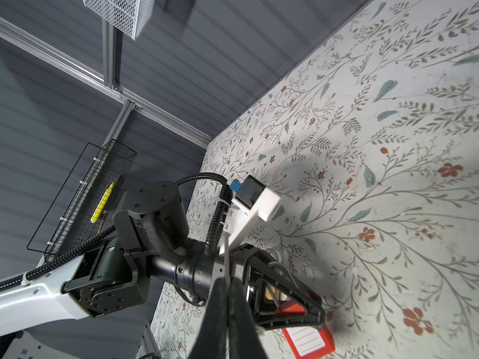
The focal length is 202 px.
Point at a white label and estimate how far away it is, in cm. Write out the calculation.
Position in the image: (310, 341)
Edges: (293, 343), (318, 331)
Apparent span = √((318 - 293)² + (343 - 331)²) = 28 px
Physical span ≈ 2.7 cm
Depth = focal length × physical span / apparent span = 202 × 2.7 / 28 = 19.5 cm
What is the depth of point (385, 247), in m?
0.203
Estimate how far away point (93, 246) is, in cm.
26.4
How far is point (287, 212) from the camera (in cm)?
33.8
